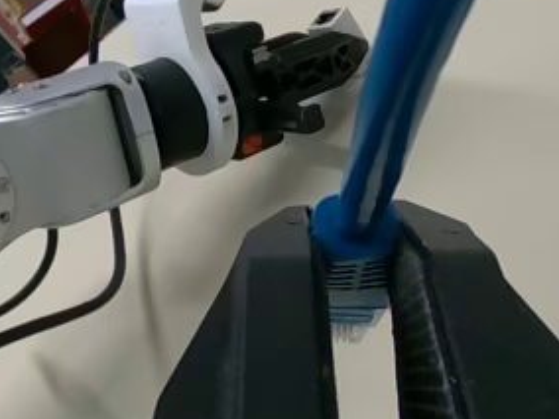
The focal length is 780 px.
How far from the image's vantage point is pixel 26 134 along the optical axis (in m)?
0.280

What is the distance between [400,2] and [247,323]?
31 mm

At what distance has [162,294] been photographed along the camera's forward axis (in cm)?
36.8

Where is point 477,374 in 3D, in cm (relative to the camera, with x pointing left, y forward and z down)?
(-1.7, 6.6, 1.4)

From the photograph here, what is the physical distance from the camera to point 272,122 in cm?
35.3

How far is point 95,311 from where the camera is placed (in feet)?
1.265

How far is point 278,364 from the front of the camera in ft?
0.219

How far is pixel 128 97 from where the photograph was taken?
0.302m

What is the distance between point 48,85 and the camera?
30.1 cm

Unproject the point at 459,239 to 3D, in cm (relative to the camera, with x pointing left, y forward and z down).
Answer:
(-1.9, 8.4, 0.3)

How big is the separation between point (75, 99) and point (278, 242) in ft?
0.741

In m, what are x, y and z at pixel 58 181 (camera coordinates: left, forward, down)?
(0.084, 0.293, -0.010)

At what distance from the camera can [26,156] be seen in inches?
11.12

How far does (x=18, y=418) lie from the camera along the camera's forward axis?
35.8 centimetres

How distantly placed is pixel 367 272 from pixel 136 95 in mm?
228
